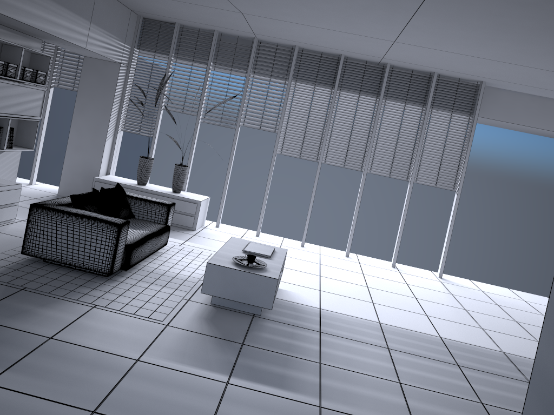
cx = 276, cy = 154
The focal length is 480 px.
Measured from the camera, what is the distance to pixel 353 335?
426 centimetres

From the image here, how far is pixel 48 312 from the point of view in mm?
3504

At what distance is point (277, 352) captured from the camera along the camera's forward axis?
3632mm

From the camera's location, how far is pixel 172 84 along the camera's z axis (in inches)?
303

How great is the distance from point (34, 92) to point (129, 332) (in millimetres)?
3722

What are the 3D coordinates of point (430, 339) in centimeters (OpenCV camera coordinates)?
(148, 178, 459)

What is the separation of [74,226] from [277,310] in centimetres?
202

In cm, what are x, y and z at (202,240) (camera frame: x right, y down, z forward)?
(-102, 118, 654)

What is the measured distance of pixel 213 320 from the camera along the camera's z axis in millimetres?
3971

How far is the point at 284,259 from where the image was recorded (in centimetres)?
493

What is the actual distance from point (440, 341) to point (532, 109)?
449 cm

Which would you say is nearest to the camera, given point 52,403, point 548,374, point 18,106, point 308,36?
point 548,374

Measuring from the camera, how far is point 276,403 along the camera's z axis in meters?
2.93

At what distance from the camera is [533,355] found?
471 centimetres

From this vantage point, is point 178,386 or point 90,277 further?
point 90,277

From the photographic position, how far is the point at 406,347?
4.26 metres

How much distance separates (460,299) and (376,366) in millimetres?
3042

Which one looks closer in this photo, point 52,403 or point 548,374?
point 548,374

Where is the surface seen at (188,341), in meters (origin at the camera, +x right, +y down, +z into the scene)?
(-0.65, 1.37, 3.50)

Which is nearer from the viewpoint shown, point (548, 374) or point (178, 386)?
point (548, 374)

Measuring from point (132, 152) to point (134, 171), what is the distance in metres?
0.87

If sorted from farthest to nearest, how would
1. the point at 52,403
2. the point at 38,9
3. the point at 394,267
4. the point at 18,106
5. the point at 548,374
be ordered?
1. the point at 394,267
2. the point at 18,106
3. the point at 38,9
4. the point at 52,403
5. the point at 548,374

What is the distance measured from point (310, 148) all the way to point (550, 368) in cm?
646
